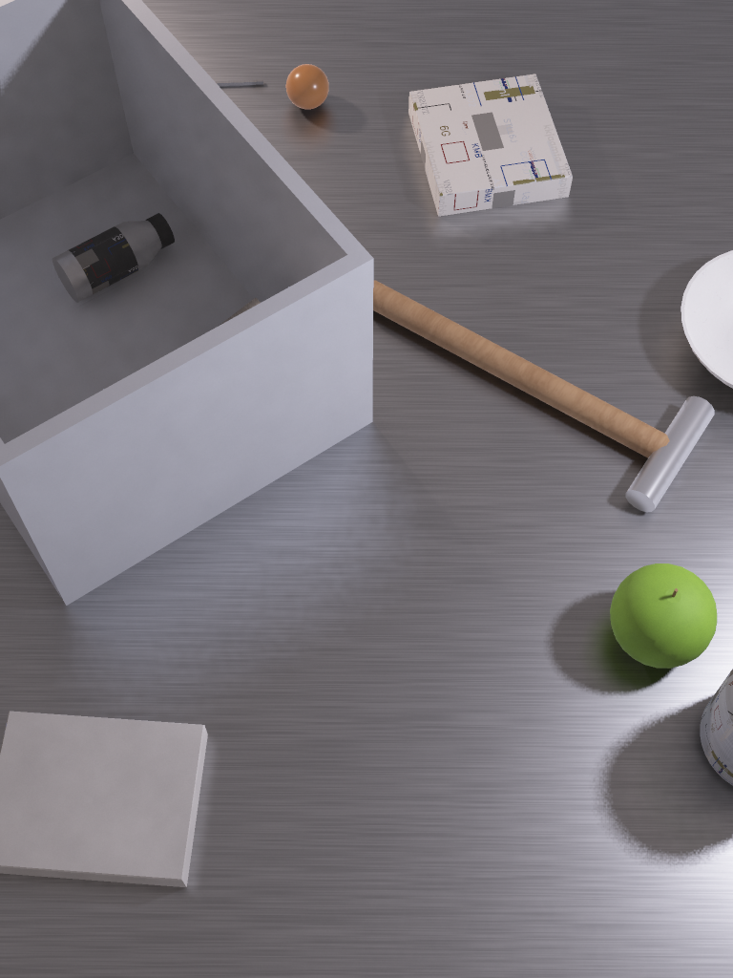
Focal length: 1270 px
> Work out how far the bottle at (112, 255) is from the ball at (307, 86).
Approx. 274 millimeters
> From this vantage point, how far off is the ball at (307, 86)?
Approx. 1241 millimeters
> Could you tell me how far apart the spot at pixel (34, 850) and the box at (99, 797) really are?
Approx. 56 millimeters
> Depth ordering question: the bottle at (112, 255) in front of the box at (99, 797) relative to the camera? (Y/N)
N
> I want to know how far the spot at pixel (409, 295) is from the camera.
Approx. 1163 millimeters
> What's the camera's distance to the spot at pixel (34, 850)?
Approx. 896 millimeters
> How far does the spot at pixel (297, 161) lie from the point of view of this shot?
Approx. 1242 millimeters
